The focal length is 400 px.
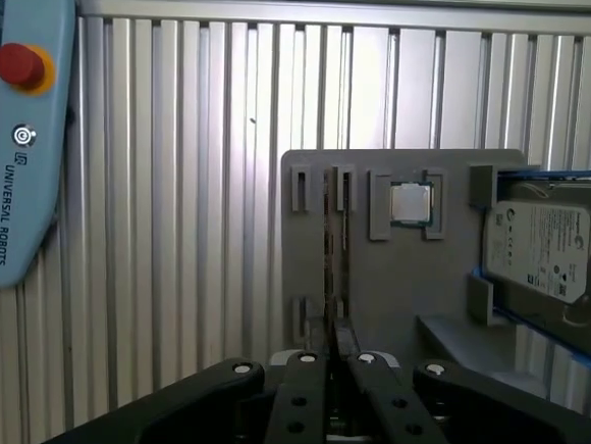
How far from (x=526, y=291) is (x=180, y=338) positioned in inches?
11.03

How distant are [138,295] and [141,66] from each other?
7.65 inches

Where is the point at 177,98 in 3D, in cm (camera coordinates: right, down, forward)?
(-9.9, -10.3, 33.7)

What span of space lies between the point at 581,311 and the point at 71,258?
1.244 ft

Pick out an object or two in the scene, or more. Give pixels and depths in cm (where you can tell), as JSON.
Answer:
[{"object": "ram", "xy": [329, 245]}, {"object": "grey holder plate", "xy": [379, 286], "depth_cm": 34.6}, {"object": "silver hard drive", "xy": [542, 251], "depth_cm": 26.2}, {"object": "silver chip", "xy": [412, 201], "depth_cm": 33.1}, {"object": "pale blue teach pendant", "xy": [17, 122], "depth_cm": 30.5}]

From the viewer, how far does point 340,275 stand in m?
0.342

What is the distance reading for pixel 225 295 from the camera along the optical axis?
0.354 metres

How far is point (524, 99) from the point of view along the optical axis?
0.340 meters

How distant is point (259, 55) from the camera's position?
33.4 centimetres

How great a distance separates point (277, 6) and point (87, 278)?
11.15 inches

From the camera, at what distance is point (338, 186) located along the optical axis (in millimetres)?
316

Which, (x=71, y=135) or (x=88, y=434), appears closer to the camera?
(x=88, y=434)

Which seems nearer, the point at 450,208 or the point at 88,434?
the point at 88,434

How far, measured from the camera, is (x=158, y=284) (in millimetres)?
352

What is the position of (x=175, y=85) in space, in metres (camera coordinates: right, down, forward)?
(-0.100, -0.114, 0.335)

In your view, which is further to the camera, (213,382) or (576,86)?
(576,86)

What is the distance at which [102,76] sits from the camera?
0.334m

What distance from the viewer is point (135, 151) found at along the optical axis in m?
0.340
